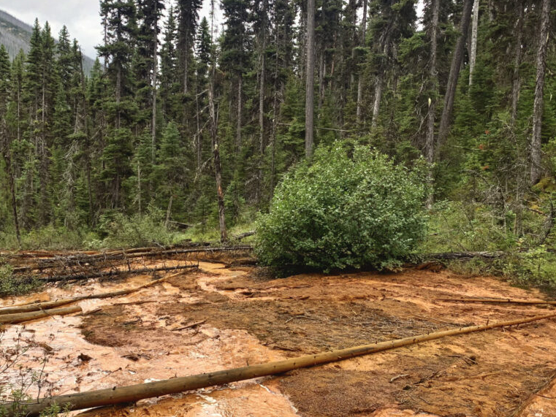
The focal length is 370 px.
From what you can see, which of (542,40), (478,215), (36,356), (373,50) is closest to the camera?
(36,356)

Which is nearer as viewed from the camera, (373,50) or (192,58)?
(373,50)

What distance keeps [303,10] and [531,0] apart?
1817cm

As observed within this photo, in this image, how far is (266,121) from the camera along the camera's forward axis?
108 feet

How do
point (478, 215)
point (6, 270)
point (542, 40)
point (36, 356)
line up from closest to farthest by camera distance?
point (36, 356), point (6, 270), point (478, 215), point (542, 40)

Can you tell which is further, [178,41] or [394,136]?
[178,41]

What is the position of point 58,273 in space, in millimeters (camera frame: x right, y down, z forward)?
(-6672, 1970, 10543)

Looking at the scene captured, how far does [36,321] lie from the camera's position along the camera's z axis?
650 centimetres

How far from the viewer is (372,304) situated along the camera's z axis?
7380 mm

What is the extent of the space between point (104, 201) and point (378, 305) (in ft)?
85.1

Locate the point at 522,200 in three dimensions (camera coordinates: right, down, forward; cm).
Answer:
(829, -23, 1355)

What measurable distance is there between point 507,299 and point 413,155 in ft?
49.1

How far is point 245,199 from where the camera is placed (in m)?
28.9

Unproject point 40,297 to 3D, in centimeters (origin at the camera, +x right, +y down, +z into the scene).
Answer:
(-573, 215, 831)

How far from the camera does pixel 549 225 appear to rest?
37.3 ft

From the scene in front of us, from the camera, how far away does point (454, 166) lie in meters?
24.1

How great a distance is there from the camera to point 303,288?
29.8 feet

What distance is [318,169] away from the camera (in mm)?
12099

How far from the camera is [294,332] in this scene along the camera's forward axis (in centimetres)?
587

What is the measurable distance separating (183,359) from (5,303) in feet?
18.7

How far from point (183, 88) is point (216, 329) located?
117 ft

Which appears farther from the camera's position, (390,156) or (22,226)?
(22,226)

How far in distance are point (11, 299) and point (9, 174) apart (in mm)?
18405
